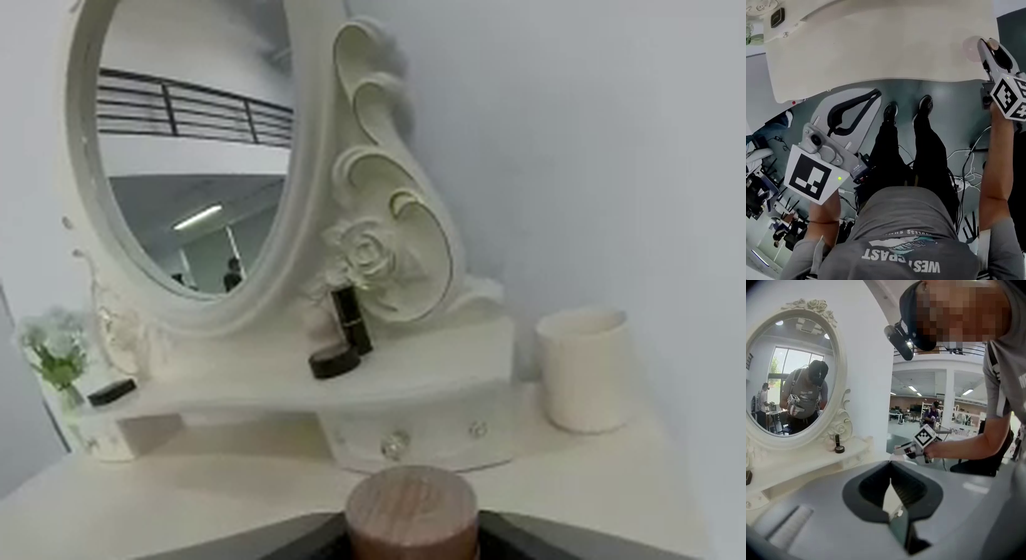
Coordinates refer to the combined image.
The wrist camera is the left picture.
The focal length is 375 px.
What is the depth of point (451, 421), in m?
0.296
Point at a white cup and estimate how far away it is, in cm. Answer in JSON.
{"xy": [583, 371], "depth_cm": 29.8}
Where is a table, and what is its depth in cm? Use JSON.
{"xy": [120, 521], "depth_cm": 33.9}
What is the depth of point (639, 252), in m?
0.352
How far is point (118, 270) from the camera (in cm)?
52.2
